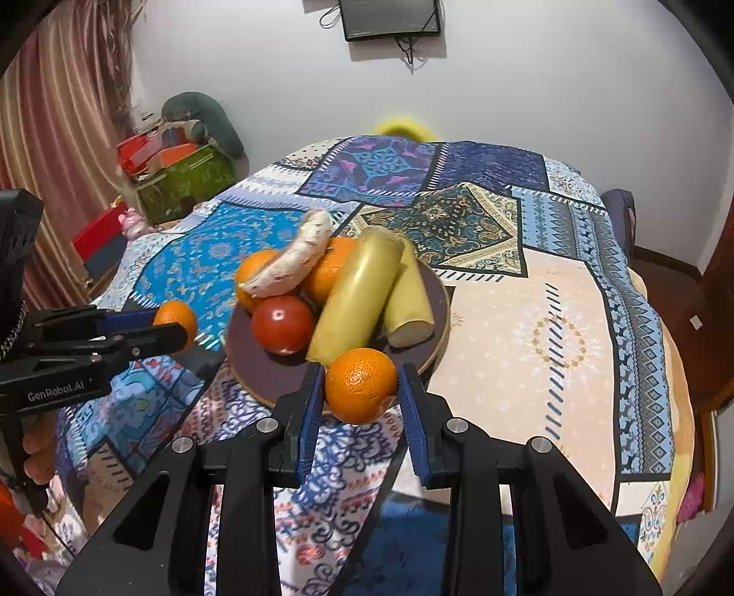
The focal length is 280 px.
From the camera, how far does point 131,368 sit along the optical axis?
0.719ft

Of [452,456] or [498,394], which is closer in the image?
[452,456]

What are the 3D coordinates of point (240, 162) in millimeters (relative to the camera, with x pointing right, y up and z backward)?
(-697, 840, -1425)

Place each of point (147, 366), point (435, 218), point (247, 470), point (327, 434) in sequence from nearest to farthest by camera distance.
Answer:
point (247, 470) < point (327, 434) < point (147, 366) < point (435, 218)

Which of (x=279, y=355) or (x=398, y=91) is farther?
(x=398, y=91)

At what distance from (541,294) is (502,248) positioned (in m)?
0.092

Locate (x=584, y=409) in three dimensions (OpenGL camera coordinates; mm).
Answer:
(169, -79, -151)

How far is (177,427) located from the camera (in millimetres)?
185

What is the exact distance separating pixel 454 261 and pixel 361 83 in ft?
3.796

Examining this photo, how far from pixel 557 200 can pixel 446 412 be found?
42.5cm

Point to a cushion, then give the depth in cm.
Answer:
(217, 124), 114.9 cm

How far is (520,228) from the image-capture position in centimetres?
32.3

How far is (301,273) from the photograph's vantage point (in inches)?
8.22

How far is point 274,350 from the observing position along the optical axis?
205 mm

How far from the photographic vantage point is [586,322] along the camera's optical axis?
7.78 inches

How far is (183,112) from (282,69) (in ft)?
1.971

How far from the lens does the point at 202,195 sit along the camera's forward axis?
4.168 feet

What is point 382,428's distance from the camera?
0.568ft
